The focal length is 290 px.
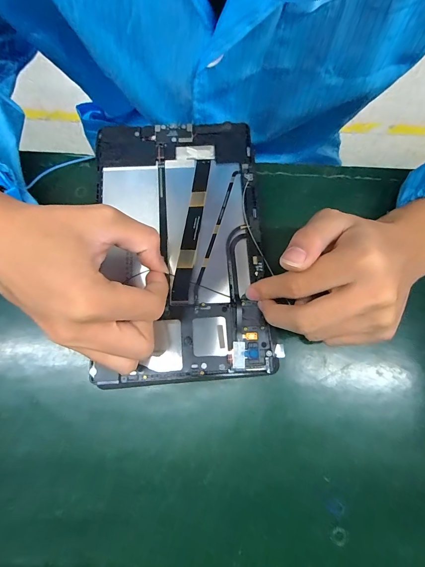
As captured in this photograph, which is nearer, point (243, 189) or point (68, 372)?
point (68, 372)

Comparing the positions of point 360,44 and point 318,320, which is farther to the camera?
point 360,44

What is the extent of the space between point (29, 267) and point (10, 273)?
0.040 ft

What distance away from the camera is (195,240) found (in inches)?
10.11

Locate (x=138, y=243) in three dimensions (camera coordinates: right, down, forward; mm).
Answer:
(-54, -29, 210)

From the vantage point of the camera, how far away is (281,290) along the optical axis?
8.33 inches

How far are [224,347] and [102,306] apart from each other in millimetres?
110

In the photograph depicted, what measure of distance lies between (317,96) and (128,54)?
168 millimetres

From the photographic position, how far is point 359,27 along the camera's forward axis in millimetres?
209

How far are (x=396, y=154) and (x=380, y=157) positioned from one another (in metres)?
0.058

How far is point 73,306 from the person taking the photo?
0.550 feet

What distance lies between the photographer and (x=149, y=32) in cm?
22.4

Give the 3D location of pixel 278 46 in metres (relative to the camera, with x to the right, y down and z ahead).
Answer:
(0.053, -0.190, 0.230)

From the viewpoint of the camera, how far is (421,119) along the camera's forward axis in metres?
1.114

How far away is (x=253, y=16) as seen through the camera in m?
0.189

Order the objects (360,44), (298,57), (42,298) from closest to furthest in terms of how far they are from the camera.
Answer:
1. (42,298)
2. (360,44)
3. (298,57)

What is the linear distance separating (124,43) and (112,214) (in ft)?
0.496

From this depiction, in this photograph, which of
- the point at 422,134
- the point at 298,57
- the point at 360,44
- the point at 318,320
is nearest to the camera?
the point at 318,320

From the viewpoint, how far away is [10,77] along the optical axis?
292mm

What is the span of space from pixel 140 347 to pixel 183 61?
22.7 cm

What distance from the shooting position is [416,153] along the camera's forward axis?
1.143 m

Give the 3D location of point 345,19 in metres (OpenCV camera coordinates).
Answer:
(0.097, -0.192, 0.209)
